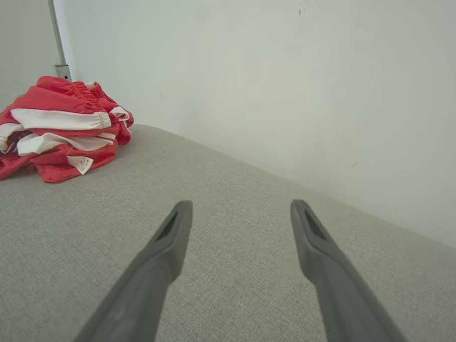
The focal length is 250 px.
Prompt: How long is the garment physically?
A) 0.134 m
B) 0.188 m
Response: B

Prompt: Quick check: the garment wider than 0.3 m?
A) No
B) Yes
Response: A

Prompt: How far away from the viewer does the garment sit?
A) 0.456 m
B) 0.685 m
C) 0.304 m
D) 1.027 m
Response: C

